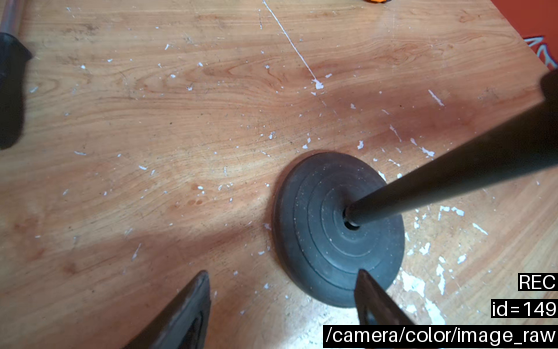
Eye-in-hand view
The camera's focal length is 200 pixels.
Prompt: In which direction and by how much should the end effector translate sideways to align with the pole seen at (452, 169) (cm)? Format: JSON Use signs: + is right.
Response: {"right_cm": 5.6}

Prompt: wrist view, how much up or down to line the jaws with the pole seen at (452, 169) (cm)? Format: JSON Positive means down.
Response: {"down_cm": -5.9}

